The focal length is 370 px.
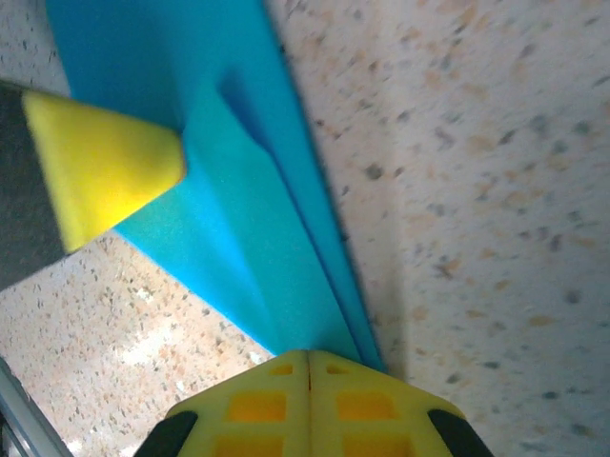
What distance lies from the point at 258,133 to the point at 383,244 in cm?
4.1

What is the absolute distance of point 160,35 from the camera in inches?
4.29

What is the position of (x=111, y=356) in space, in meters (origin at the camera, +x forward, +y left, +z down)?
(0.155, 0.082, 0.052)

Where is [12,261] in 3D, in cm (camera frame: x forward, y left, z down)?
(8.0, 6.4, 0.6)

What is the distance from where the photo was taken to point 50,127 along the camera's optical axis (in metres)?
0.08

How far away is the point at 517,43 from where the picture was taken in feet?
0.20

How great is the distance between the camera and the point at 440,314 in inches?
2.93

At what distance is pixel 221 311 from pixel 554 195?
0.09m

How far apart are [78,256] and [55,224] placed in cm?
9.0

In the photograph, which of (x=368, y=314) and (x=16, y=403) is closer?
(x=368, y=314)

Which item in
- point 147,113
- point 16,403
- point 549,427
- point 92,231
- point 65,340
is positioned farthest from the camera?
point 16,403

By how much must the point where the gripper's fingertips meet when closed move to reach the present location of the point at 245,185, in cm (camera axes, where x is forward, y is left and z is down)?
(0.4, 1.7, -4.7)

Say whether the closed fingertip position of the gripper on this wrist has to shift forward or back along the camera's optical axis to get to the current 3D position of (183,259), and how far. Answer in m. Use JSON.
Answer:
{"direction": "forward", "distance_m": 0.024}

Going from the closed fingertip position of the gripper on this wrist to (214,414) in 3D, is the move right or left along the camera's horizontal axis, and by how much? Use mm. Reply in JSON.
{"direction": "left", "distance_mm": 17}

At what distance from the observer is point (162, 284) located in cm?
12.7

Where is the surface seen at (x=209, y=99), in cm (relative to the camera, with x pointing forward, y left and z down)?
(10.0, 2.6, -3.6)

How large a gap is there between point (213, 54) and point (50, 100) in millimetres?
40

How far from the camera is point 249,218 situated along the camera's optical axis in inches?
3.85

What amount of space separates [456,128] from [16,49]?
0.20 meters

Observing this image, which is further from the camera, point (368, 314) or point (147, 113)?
point (147, 113)

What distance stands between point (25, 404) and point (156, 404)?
6.34 inches

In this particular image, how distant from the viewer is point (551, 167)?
0.199ft

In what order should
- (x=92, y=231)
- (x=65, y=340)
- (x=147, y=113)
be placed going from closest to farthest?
(x=92, y=231), (x=147, y=113), (x=65, y=340)

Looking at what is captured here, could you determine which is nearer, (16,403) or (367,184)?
(367,184)

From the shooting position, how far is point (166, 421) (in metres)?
0.06

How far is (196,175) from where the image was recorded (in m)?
0.11

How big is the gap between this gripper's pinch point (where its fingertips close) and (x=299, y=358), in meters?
0.01
